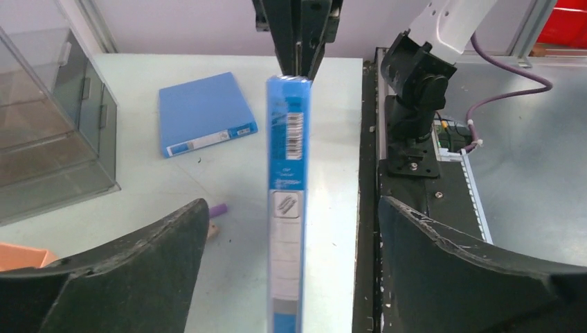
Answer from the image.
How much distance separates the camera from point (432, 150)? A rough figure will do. 0.45 m.
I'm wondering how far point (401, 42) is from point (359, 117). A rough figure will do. 0.16 m.
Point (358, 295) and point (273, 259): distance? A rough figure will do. 0.21 m.
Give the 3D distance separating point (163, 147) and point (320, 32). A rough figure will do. 0.35 m.
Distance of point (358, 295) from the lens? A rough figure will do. 0.32 m.
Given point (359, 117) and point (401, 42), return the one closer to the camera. Point (401, 42).
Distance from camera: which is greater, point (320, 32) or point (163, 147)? Point (163, 147).
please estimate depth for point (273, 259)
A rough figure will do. 0.15 m.
